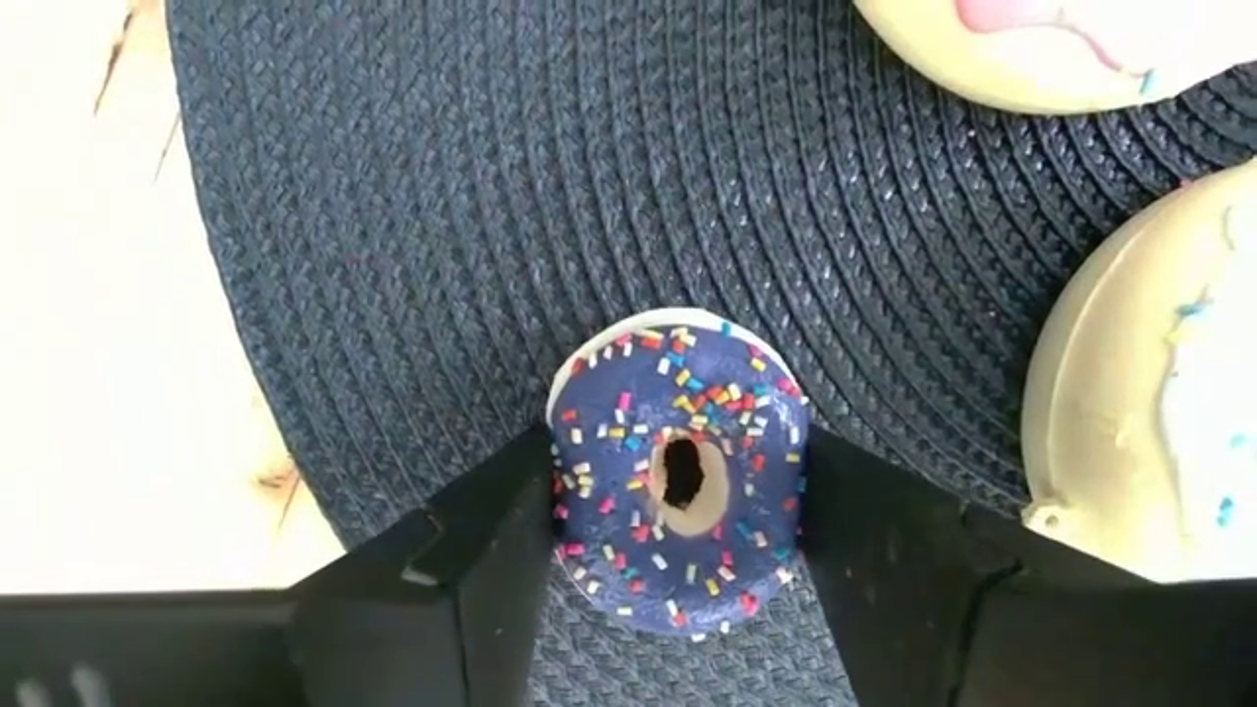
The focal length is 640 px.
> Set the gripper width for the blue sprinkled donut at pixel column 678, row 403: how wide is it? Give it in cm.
The blue sprinkled donut at pixel column 678, row 403 has a width of 3.7 centimetres.
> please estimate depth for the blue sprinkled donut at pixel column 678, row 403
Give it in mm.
From where the picture was taken, the blue sprinkled donut at pixel column 678, row 403 is about 95 millimetres away.
